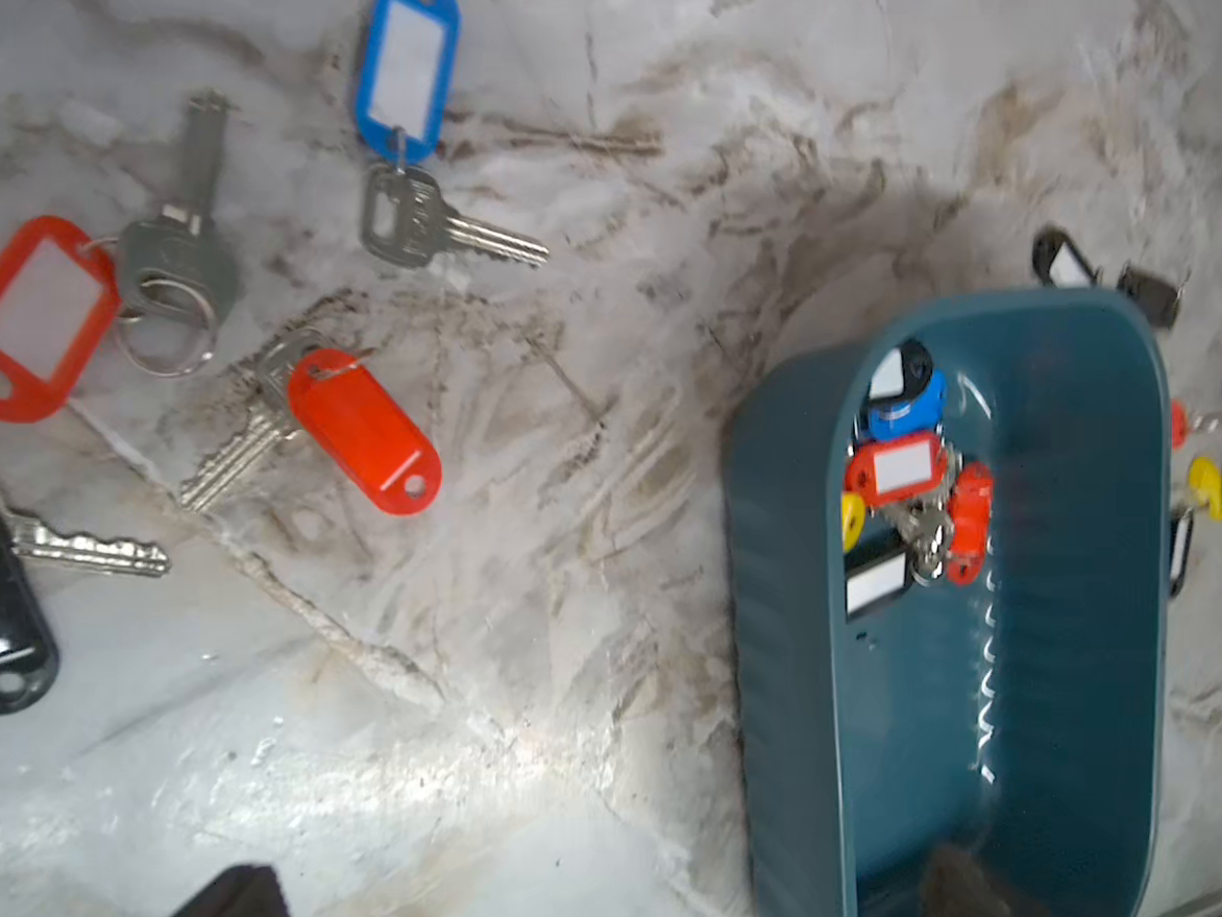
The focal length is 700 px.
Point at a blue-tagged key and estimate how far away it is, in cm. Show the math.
Position in the image: (412, 41)
Opposite edges: (366, 56), (451, 72)
Size in the image = √((451 − 366)² + (72 − 56)²) = 86 px
True size ≈ 2.1 cm
Distance from the camera = focal length × true size ÷ size in the image = 700 × 2.1 ÷ 86 = 17.1 cm
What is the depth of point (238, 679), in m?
0.18
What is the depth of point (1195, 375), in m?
0.38
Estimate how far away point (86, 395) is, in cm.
16.2
